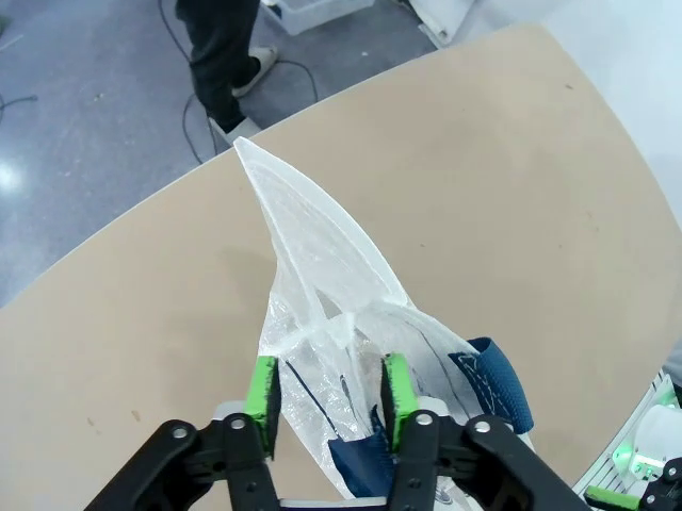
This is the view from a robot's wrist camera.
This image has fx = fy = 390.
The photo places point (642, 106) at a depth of 0.825 m.
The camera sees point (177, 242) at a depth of 0.378 m.
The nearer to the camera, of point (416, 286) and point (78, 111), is point (416, 286).
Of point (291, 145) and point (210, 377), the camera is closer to point (210, 377).
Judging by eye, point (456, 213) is 0.424 m from the camera.
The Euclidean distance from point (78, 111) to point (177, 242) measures 1.492 m.
